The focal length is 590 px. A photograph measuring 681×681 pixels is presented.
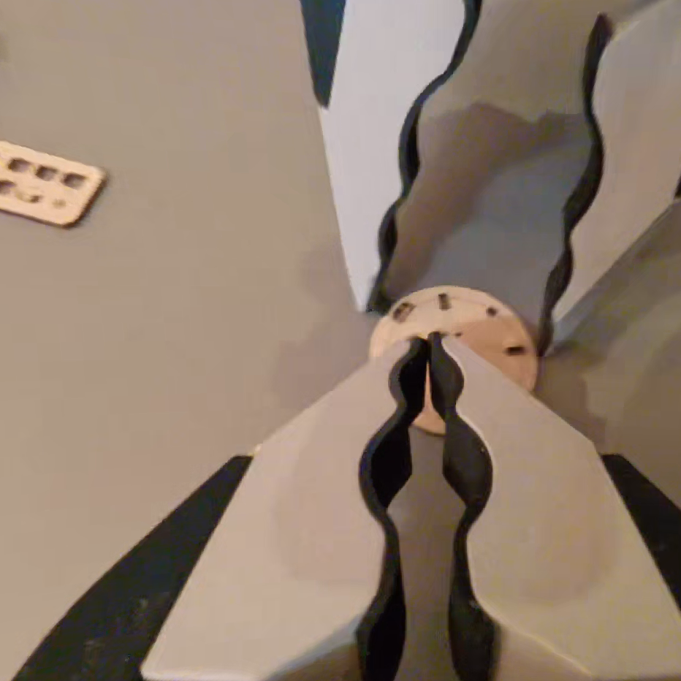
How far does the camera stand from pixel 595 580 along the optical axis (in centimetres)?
6.8

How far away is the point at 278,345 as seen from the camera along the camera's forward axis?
191mm

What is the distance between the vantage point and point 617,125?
12.8cm

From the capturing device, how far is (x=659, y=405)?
0.176 meters

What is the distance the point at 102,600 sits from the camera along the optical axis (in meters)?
0.075

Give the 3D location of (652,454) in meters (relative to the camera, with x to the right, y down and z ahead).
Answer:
(0.099, 0.037, 0.167)

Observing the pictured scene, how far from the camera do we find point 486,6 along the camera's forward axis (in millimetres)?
271

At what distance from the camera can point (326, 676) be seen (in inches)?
2.51

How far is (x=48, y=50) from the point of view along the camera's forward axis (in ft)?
0.836

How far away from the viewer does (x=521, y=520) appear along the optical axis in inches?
3.11
